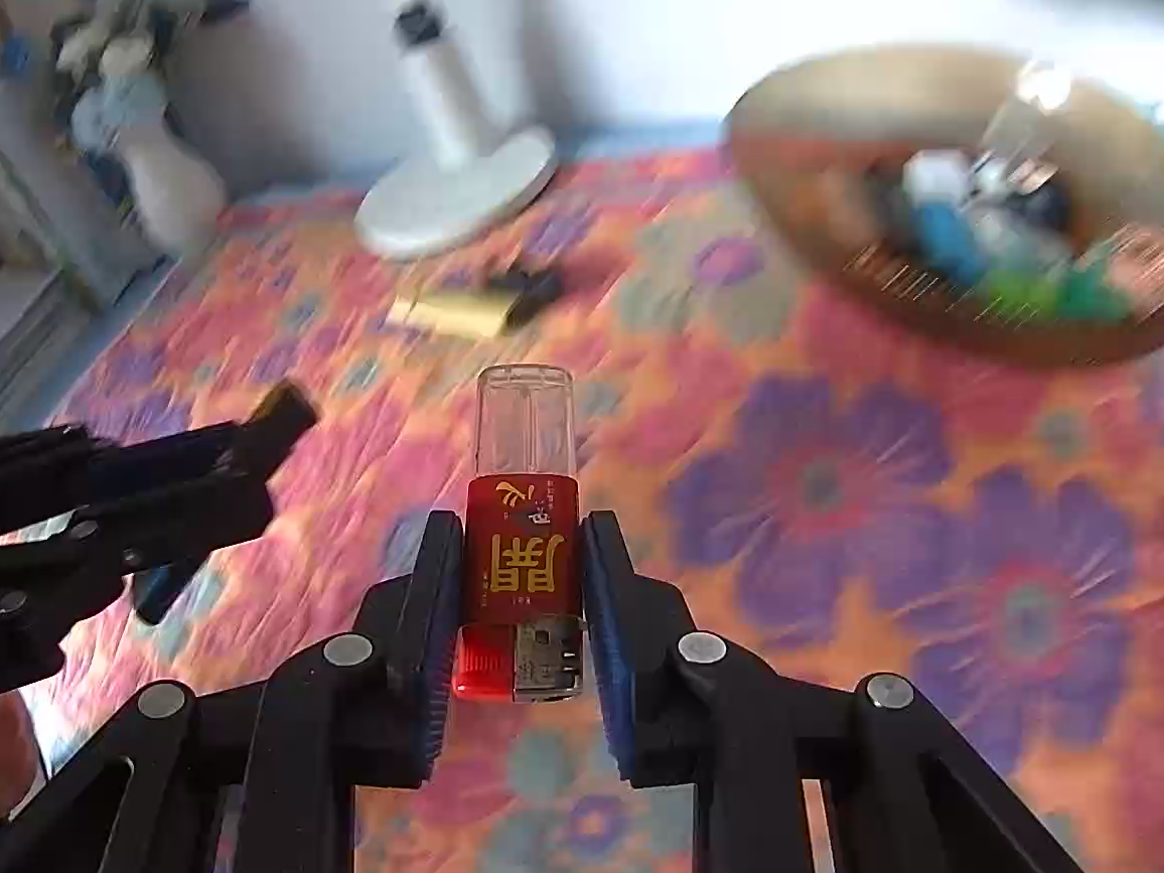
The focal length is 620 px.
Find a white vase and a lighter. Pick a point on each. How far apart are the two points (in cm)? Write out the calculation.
White vase: at (179, 191), depth ≈ 54.7 cm
Lighter: at (520, 645), depth ≈ 10.5 cm
Gap in the image plane ≈ 41.3 cm
Depth gap = 54.7 - 10.5 = 44.2 cm
Distance = sqrt(gap in the image plane^2 + depth gap^2) = sqrt(41.3^2 + 44.2^2) = 60.5 cm
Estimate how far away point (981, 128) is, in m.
0.278
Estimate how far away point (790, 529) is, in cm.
19.9
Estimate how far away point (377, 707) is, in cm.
7.1
